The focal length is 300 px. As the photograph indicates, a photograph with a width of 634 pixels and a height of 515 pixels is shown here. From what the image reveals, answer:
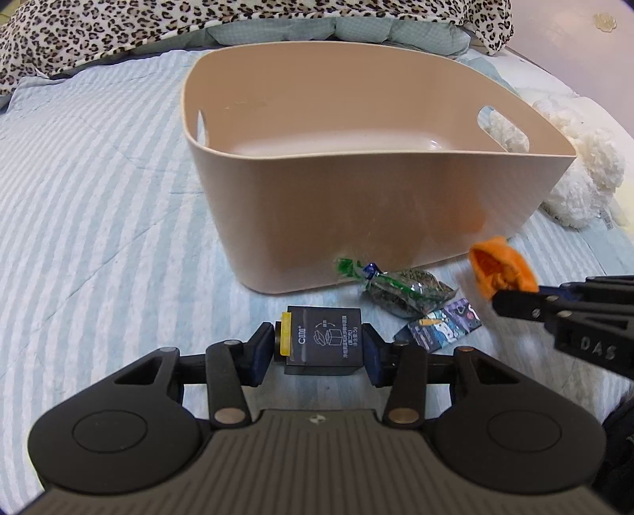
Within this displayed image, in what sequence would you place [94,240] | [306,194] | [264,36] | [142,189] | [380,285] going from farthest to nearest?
[264,36] → [142,189] → [94,240] → [380,285] → [306,194]

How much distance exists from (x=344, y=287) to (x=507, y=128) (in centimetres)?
34.6

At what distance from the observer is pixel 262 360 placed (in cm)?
11.4

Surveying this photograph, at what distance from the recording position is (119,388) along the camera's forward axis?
6.0 centimetres

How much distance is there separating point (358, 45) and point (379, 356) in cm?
28.0

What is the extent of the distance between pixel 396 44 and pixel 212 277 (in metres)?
0.763

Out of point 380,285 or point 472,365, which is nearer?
point 472,365

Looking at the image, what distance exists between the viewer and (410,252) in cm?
18.0

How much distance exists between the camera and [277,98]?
0.844ft

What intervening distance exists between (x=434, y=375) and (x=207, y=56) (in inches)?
10.37

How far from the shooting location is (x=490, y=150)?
0.886ft

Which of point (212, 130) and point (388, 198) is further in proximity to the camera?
point (212, 130)

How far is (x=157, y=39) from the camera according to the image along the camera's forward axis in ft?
1.441

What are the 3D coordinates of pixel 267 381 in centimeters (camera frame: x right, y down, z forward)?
(-2.9, 7.1, 15.9)

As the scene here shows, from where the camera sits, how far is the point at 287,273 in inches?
6.54

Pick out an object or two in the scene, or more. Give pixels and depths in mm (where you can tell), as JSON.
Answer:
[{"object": "black box", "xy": [323, 338], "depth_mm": 137}, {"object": "striped bed", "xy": [99, 198], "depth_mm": 221}, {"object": "green-tipped clear packet", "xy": [396, 287]}, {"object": "beige tub", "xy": [357, 222], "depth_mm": 138}, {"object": "small printed card pack", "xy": [444, 325], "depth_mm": 167}]

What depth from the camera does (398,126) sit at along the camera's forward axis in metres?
0.321

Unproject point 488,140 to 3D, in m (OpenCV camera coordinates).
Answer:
(0.187, -0.130, 0.268)
